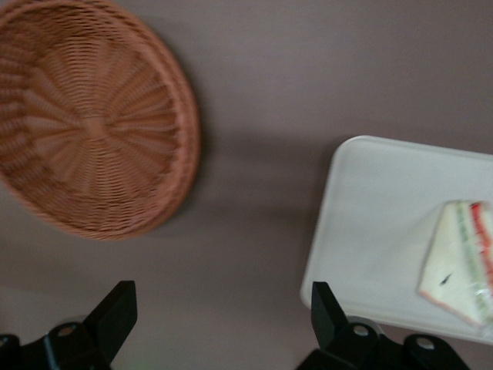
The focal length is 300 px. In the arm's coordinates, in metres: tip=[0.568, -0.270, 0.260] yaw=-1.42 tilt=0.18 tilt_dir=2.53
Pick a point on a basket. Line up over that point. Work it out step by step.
Basket: at (100, 121)
Where the gripper would land: (261, 172)
Offset right in the picture ≈ -0.214 m
Offset up in the picture ≈ 0.070 m
Picture right, in the arm's axes = (cos(yaw), sin(yaw)) = (cos(-1.42), sin(-1.42)) = (0.150, -0.989)
Picture up, in the arm's axes = (-sin(yaw), cos(yaw)) = (0.989, 0.150)
Move = offset right × picture right + offset up × picture up = -0.214 × (0.150, -0.989) + 0.070 × (0.989, 0.150) = (0.037, 0.222) m
Target = tip + move = (0.568, -0.270) + (0.037, 0.222) = (0.605, -0.048) m
Length of the move = √(0.037² + 0.222²) = 0.225 m
Already lined up (within 0.02 m)? 0.225 ≥ 0.02, so no
